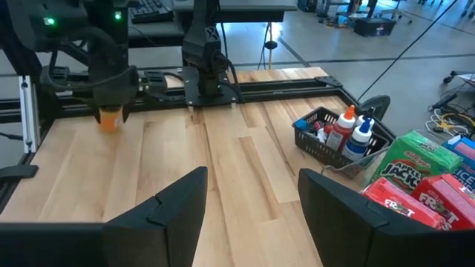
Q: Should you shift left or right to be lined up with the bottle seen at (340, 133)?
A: Right.
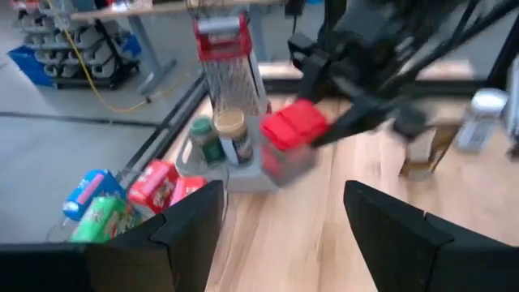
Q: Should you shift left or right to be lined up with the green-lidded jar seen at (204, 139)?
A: Left.
